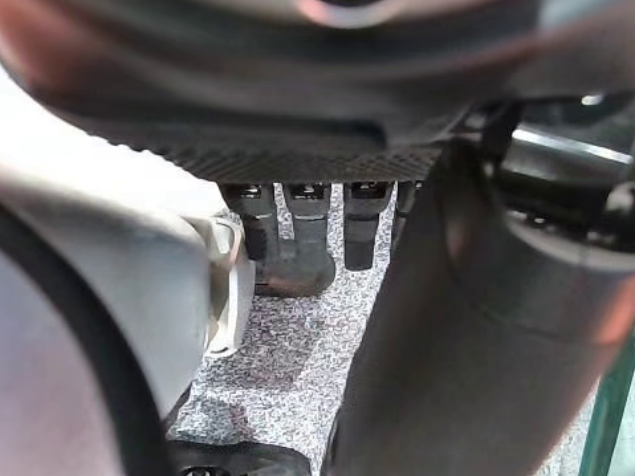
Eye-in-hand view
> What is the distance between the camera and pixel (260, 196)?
0.132 metres
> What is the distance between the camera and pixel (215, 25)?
0.052 metres
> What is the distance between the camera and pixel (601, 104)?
0.053 metres
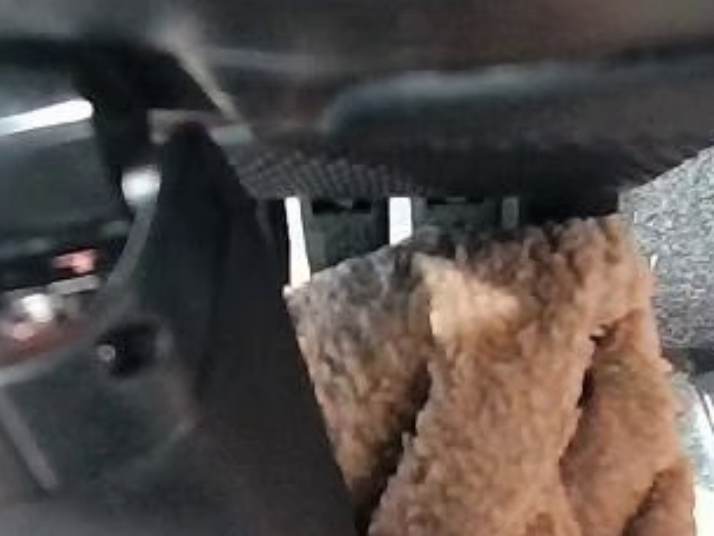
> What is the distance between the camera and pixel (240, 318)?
0.069 metres
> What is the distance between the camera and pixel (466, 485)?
0.079 metres
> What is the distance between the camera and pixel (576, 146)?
0.068 metres
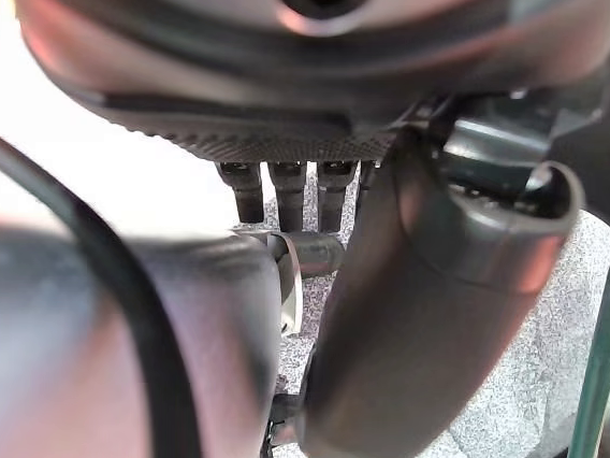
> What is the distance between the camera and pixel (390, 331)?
0.066 metres
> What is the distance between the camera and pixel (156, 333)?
0.084 metres
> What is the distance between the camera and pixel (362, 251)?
0.069 metres
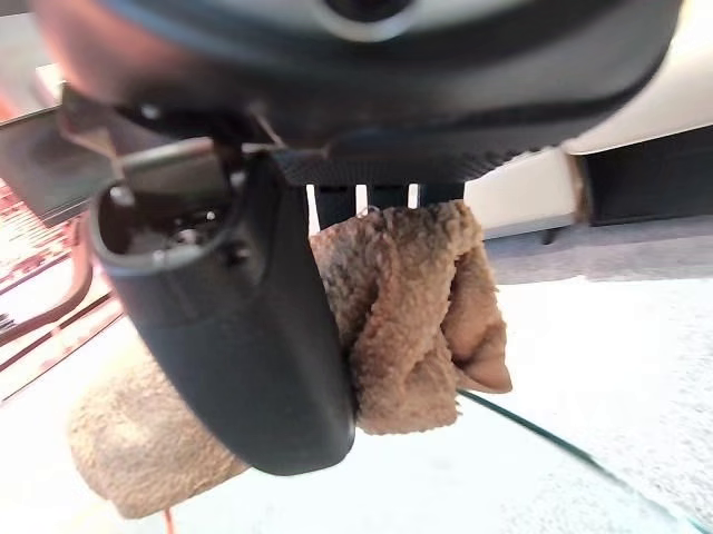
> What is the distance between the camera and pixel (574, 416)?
0.499 metres
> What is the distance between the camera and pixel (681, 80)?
0.507 metres
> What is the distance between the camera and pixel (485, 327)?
0.098 metres
